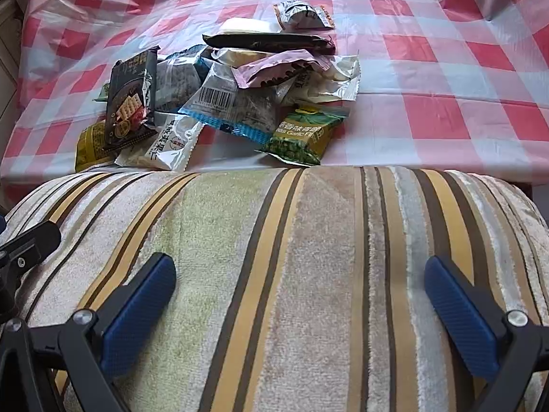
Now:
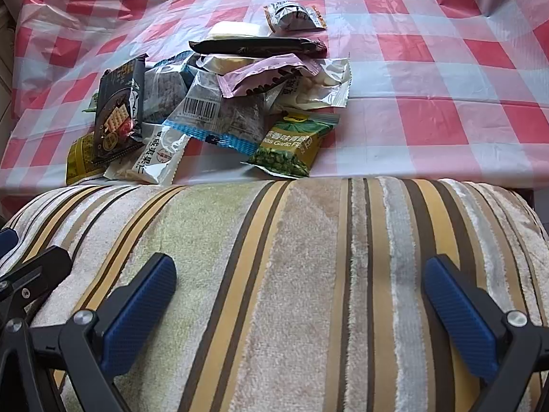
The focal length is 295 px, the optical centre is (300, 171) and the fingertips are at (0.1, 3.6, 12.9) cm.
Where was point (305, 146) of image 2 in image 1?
[317, 136]
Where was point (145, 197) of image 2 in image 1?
[160, 181]
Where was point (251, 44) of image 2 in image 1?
[263, 39]
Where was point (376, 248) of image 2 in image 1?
[391, 226]
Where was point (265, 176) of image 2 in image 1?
[278, 163]
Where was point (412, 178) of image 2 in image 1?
[420, 168]
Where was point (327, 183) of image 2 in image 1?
[340, 170]
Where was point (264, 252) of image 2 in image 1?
[285, 229]
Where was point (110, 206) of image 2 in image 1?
[123, 190]
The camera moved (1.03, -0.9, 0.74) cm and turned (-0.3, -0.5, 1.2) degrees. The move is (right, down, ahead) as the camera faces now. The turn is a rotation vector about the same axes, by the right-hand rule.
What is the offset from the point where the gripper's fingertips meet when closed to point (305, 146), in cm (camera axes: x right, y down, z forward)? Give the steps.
Match in image 1: (317, 136)
Lens distortion: small
With the camera's turn undone = (317, 136) rotated by (0.3, 0.5, -1.2) degrees = (319, 134)
Disparity in x = 319 - 305 = 14 px
Pixels from centre = 319 - 300 = 19 px
Depth = (focal length × move right - pixels from centre × move ahead) / disparity = (295 × 1.03 - 19 × 0.74) / 14 = (303.85 - 14.06) / 14 = 289.79 / 14 = 20.7 cm
Right of the camera = (x - centre x) × depth / focal length = (305 - 300) × 20.7 / 295 = 0.4 cm
Down from the camera = (y - centre y) × depth / focal length = (146 - 171) × 20.7 / 295 = -1.8 cm
From the fingertips = (right, down, depth) - fingertips = (0.4, -1.8, 20.7) - (0.1, 3.6, 12.9) = (0.3, -5.4, 7.8) cm
If I closed now, would that point be between the fingertips? no
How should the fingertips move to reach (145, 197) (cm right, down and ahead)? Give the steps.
Match in image 1: (160, 181)
Lens distortion: too large to triangulate
Depth ≈ 16.2 cm
Right of the camera ≈ -9.5 cm
Down from the camera ≈ 1.6 cm
From the fingertips = (right, down, depth) - fingertips = (-9.5, 1.6, 16.2) - (0.1, 3.6, 12.9) = (-9.6, -2.0, 3.3) cm
If I closed now, would that point be between the fingertips? no
